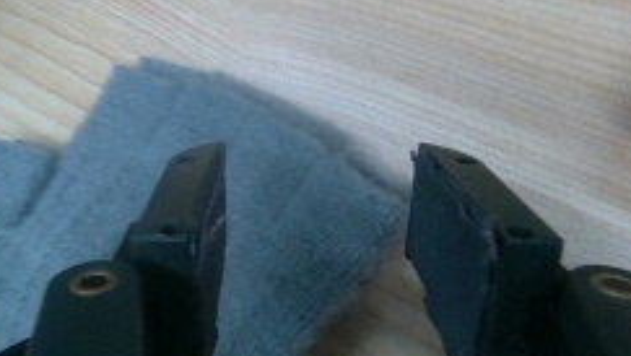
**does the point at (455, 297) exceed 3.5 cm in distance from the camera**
Yep.

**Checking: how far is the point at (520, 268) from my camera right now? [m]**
0.074 m.

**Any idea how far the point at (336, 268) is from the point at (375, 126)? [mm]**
50 mm.

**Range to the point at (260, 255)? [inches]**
4.8 in.

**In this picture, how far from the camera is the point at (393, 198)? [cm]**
12.6 cm.

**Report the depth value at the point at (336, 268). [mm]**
117 mm.

